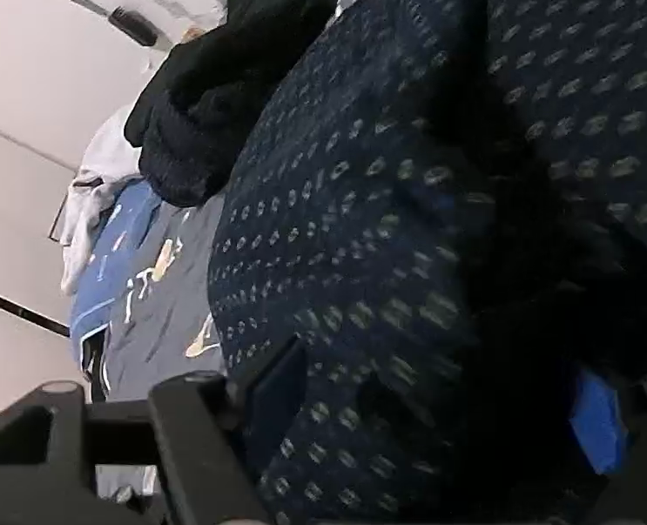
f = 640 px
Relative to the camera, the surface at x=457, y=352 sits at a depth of 4.9 in.
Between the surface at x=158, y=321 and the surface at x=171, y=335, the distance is 3.7 in.
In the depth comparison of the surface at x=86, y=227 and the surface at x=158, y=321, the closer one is the surface at x=158, y=321.
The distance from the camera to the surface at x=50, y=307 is 88.0 in.
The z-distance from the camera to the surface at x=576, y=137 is 6.4 in.
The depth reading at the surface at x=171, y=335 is 26.4 in.
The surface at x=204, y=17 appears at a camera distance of 81.4 in.
